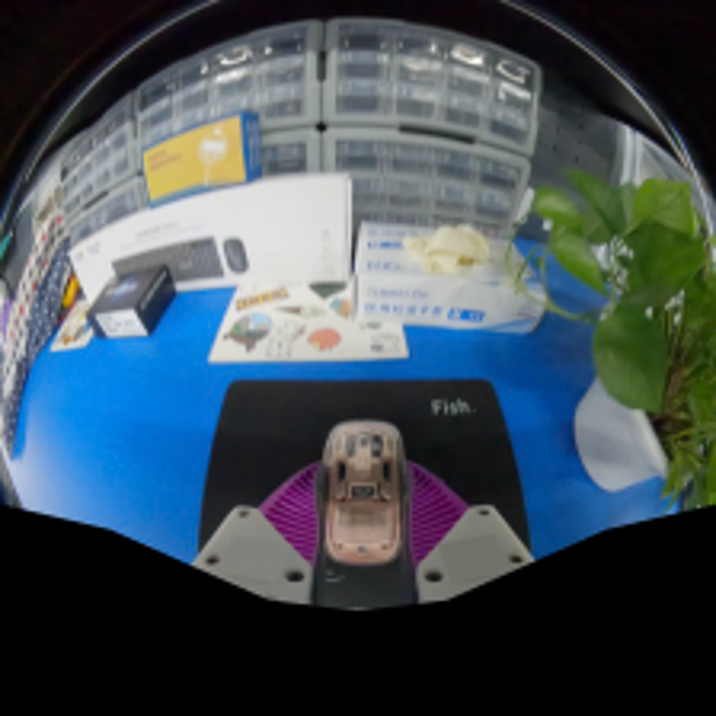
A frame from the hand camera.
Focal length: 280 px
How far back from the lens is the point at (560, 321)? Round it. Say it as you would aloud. thirty-three centimetres
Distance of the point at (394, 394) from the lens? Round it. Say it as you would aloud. twenty-five centimetres
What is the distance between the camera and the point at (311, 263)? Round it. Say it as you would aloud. thirty-three centimetres
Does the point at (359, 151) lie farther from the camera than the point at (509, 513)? yes
